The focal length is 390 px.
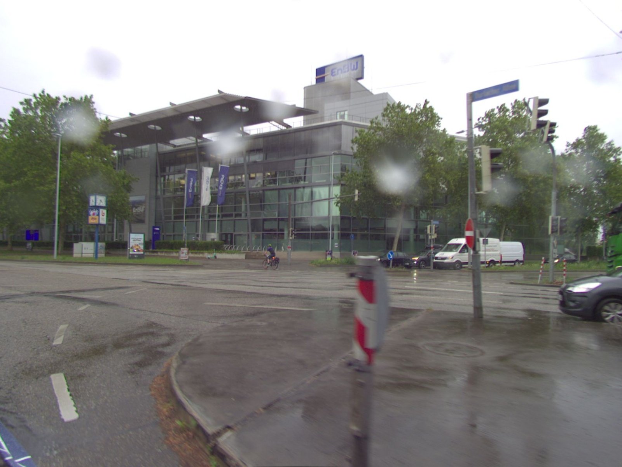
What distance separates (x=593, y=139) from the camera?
50.3m

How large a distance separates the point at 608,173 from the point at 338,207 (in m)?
35.0

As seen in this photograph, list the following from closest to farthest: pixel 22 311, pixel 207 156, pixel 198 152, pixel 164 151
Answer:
pixel 22 311 < pixel 198 152 < pixel 207 156 < pixel 164 151

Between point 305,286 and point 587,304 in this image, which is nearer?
point 587,304

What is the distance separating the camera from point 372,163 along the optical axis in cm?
4183

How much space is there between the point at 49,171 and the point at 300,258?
27533mm

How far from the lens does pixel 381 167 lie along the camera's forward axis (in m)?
37.0

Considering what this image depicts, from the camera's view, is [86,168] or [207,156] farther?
[207,156]

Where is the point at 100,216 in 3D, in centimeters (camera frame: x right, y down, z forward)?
(-1739, -133, 3142)

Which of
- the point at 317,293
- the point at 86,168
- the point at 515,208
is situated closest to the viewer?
the point at 317,293

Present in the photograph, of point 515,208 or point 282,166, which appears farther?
point 282,166

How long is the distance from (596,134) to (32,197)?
6900cm

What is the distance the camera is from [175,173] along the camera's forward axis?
62966mm

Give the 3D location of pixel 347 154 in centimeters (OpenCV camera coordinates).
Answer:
(463, -968, 4933)

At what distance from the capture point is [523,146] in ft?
131

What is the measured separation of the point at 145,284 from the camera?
44.1 feet

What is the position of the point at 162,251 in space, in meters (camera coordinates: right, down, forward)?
(-17.29, 1.99, 44.60)

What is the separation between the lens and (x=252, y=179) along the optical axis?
55.3 m

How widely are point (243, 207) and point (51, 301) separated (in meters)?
50.4

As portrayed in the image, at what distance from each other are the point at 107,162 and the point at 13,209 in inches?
481

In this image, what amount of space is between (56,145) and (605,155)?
6304 centimetres

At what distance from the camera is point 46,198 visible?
1410 inches

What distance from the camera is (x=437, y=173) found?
1446 inches
